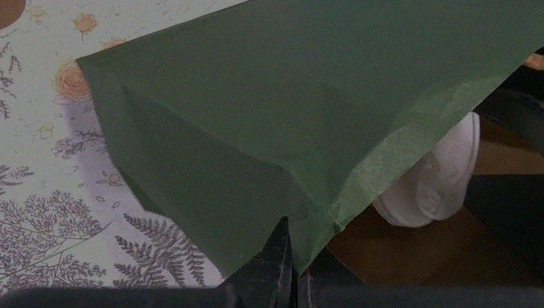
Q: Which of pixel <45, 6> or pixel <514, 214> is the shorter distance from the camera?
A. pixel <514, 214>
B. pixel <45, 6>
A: A. pixel <514, 214>
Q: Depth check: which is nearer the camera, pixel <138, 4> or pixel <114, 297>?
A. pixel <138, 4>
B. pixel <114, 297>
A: B. pixel <114, 297>
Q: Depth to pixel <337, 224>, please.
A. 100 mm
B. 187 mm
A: A. 100 mm
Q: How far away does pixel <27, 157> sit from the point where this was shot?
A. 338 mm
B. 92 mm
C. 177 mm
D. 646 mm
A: A. 338 mm
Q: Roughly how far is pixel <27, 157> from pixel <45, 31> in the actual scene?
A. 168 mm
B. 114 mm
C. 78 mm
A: B. 114 mm
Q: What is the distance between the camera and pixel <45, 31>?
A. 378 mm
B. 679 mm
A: A. 378 mm
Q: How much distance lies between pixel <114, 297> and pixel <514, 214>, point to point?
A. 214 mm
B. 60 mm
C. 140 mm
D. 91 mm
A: A. 214 mm
